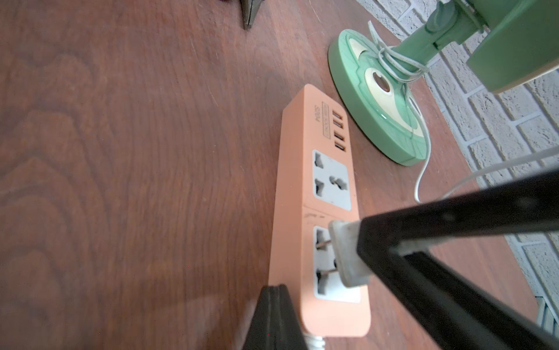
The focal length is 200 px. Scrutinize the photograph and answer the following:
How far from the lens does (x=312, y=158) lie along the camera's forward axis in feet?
0.39

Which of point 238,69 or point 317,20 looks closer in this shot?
point 238,69

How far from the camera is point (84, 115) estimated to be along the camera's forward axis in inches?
3.57

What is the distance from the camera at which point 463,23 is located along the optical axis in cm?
21.8

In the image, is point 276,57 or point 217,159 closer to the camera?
point 217,159

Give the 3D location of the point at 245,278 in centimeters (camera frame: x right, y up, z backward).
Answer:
(-1.6, -5.0, -10.5)

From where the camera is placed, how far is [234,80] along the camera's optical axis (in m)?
0.15

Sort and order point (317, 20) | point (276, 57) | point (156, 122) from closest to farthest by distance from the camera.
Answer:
point (156, 122) < point (276, 57) < point (317, 20)

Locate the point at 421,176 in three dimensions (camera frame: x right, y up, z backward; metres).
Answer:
(0.208, 0.002, -0.279)

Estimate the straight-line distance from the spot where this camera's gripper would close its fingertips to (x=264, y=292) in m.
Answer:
0.01

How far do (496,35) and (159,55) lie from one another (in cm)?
29.8

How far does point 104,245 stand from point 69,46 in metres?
0.10

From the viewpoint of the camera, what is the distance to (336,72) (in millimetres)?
242

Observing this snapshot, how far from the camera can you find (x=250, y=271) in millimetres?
107

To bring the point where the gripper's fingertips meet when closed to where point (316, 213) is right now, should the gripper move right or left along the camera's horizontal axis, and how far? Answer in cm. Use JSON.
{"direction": "right", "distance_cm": 2.2}

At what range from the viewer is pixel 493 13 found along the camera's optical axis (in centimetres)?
19.2

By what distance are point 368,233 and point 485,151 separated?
0.65 m

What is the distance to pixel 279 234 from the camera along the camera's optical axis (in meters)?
0.11

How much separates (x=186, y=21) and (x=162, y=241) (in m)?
0.15

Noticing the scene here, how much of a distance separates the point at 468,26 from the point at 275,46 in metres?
0.22

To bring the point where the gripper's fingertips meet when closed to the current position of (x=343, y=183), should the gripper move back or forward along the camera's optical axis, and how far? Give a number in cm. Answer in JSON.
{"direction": "forward", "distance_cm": 3.1}

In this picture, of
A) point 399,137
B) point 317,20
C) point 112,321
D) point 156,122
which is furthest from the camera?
point 317,20

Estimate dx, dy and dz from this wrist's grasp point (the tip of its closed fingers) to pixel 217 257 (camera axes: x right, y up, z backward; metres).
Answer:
(-0.030, 0.012, -0.005)

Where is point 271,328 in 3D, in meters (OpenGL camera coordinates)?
(-0.002, -0.047, -0.065)

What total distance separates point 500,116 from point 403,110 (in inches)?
16.82

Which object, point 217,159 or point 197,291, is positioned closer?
point 197,291

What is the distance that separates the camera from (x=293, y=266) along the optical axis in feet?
0.31
